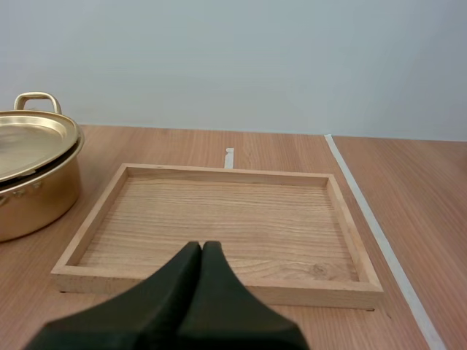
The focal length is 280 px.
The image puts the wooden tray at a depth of 10.9 inches.
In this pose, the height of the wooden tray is 0.9 inches.
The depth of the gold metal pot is 9.7 inches.
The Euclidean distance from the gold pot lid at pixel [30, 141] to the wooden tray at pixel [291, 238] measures 11.0 inches.
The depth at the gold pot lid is 11.1 inches.
